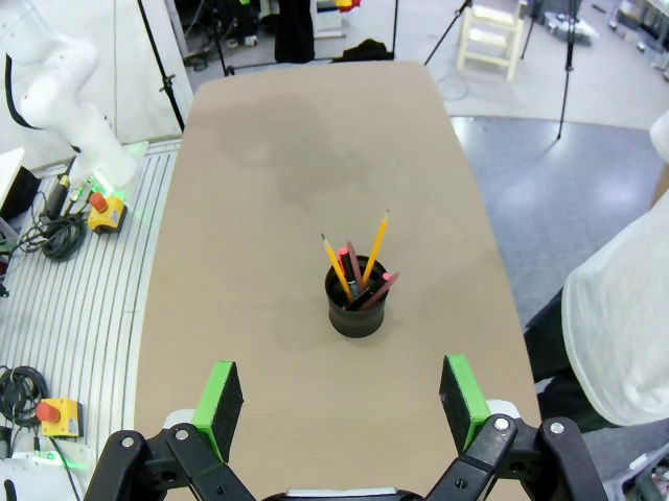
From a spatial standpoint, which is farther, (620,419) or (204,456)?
(620,419)

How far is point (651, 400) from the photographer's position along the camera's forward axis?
42.9cm

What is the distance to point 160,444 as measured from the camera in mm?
99

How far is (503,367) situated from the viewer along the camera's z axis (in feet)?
1.663

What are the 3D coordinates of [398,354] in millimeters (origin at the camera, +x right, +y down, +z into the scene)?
(89, 132, 529)

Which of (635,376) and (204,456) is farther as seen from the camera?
(635,376)

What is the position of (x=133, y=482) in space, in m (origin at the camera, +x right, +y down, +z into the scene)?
(-0.058, 0.062, 0.084)

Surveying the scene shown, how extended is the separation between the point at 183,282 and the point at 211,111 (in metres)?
0.457

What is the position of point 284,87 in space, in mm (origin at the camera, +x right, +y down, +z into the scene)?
(-127, -430, 860)

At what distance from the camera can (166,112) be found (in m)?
1.931

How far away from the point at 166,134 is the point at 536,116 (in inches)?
93.51

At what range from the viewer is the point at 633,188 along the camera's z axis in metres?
1.851

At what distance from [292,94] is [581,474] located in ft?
2.988

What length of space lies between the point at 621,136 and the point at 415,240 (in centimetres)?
258.7

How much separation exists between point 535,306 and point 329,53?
7.508 feet

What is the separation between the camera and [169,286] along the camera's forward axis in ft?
1.962

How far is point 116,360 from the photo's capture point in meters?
0.669

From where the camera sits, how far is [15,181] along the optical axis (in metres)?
1.107

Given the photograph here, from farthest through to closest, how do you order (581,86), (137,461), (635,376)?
(581,86), (635,376), (137,461)

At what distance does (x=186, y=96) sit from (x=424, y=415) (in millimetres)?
2138

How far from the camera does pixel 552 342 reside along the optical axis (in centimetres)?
71.8

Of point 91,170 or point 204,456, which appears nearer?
point 204,456

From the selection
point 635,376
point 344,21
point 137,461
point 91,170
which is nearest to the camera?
point 137,461
